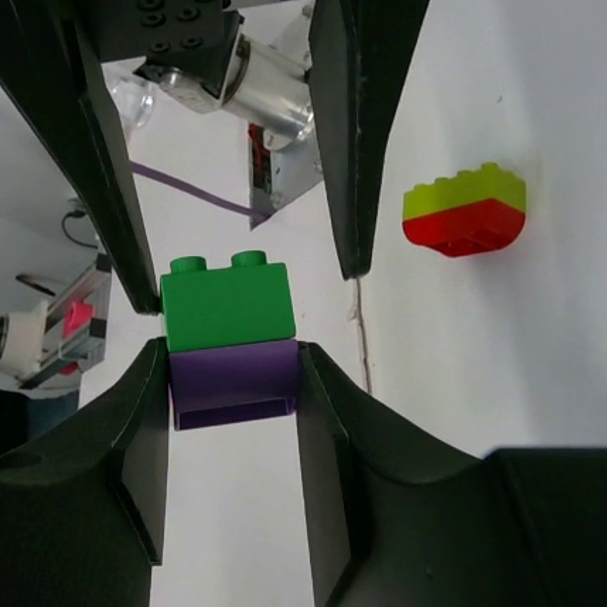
### How wide is the green lego at column 225, row 302, for grasping purposes?
Edge to edge, the green lego at column 225, row 302 spans 0.7in.

### How long is the green lego at column 225, row 302, as best you can tell?
Judging from the image, the green lego at column 225, row 302 is about 1.2in long.

### How long would a straight line from the purple lego at column 234, row 384 to the green lego at column 225, row 302 be?
A straight line from the purple lego at column 234, row 384 to the green lego at column 225, row 302 would be 0.8in long.

